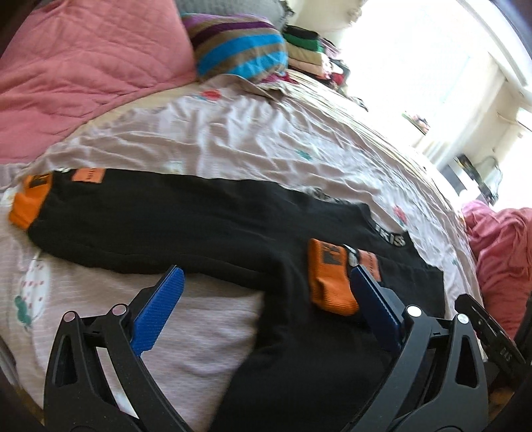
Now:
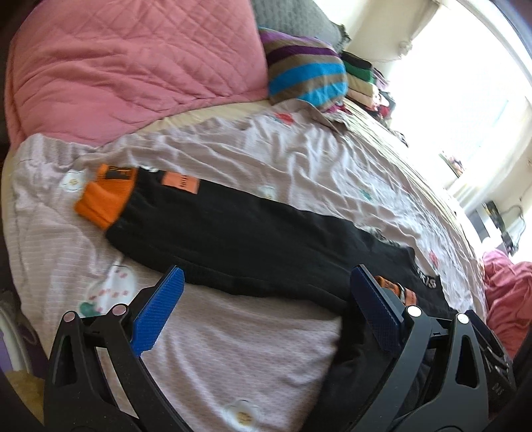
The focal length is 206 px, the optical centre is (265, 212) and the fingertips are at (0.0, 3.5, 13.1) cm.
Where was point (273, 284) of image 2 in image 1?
[169, 260]
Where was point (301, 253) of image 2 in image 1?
[202, 223]
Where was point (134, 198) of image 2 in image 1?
[49, 198]
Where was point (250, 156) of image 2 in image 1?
[157, 136]
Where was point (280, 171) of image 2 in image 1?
[187, 144]
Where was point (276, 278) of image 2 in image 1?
[173, 254]
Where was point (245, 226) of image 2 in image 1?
[141, 204]
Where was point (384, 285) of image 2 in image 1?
[322, 249]
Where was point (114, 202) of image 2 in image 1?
[34, 205]
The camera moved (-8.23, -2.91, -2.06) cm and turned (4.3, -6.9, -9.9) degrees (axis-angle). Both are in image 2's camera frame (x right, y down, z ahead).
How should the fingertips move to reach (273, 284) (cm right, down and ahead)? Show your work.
Match in image 1: (169, 260)
Lens distortion: too large to triangulate
Depth ≈ 17.7 cm
Right of the camera ≈ 0.7 cm
Down from the camera ≈ 6.5 cm
Offset = (right, down, depth) − fingertips = (0.7, 6.5, 17.7) − (0.0, 3.5, 13.1) = (0.7, 3.0, 4.6) cm
If I closed now, would that point be between the fingertips? no
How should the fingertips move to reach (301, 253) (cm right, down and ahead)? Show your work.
Match in image 1: (202, 223)
Lens distortion: small
Corrected for the turn = (202, 223) rotated by (-4.3, 6.9, 9.9) degrees = (226, 229)
Shift in x = 226 − 301 = -75 px
Pixels from centre = 226 − 265 = -39 px
Depth = (focal length × move right − pixels from centre × move ahead) ÷ shift = (206 × (-8.23) − (-39) × (-2.06)) ÷ (-75) = (-1695.38 − 80.34) ÷ (-75) = -1775.72 ÷ (-75) = 23.7 cm
Right of the camera = (x − centre x) × depth ÷ focal length = (301 − 265) × 23.7 ÷ 206 = 4.1 cm
Down from the camera = (y − centre y) × depth ÷ focal length = (253 − 212) × 23.7 ÷ 206 = 4.7 cm
Offset = (right, down, depth) − fingertips = (4.1, 4.7, 23.7) − (0.0, 3.5, 13.1) = (4.1, 1.2, 10.6) cm
If I closed now, would that point be between the fingertips? no
